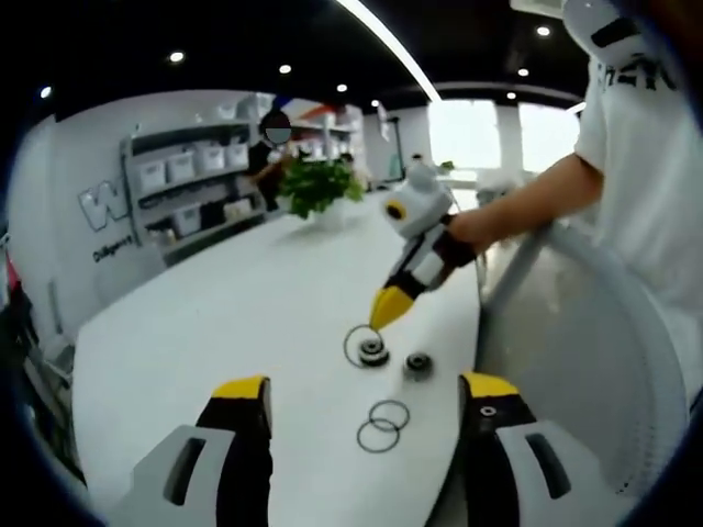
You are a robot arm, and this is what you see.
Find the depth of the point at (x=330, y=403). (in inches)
9.7 in from the camera.

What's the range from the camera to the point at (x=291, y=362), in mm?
That's 316 mm.

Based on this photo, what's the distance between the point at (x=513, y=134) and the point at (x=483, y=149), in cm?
Looks like 81.8 cm.

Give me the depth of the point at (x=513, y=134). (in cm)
I'd estimate 346.5 cm.

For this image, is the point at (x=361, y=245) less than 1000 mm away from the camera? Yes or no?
Yes

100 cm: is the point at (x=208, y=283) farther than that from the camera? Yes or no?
No

